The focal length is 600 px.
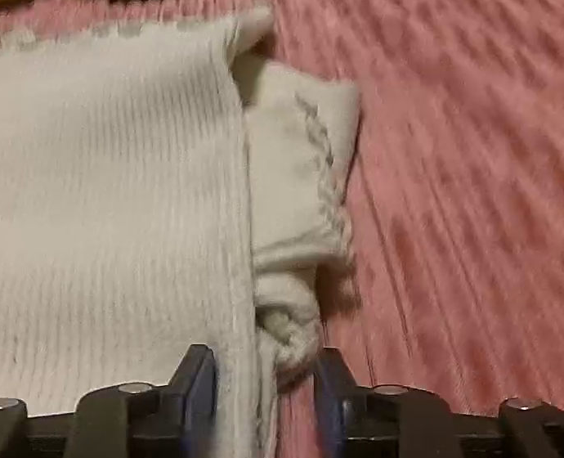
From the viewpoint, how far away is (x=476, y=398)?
168mm

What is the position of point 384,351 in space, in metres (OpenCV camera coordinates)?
(0.032, 0.038, 0.185)

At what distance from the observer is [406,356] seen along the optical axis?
0.599 feet

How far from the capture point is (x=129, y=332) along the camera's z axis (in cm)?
18.6

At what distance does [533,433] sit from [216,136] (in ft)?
0.628

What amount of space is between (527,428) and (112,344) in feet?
0.440

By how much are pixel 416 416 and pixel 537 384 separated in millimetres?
98

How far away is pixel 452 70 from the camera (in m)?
0.298

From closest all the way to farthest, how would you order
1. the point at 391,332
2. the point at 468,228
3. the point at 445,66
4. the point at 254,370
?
the point at 254,370
the point at 391,332
the point at 468,228
the point at 445,66

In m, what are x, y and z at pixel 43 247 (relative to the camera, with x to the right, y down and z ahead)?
(-0.090, 0.007, 0.218)

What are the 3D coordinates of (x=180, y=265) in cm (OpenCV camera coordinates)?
(-3.4, 1.2, 20.2)

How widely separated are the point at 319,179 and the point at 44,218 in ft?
0.359

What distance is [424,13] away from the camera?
348 millimetres

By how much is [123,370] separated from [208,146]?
10.5 centimetres

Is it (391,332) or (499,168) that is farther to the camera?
(499,168)

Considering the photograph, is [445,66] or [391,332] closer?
[391,332]

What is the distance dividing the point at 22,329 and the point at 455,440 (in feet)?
0.505

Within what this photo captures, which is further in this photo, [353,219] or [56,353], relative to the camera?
[353,219]

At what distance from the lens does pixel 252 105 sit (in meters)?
0.271

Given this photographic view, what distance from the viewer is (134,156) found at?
0.818 ft

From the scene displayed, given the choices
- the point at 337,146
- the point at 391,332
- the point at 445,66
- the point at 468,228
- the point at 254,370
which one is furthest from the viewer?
the point at 445,66

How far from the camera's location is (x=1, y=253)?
21.5cm

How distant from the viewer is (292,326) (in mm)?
187
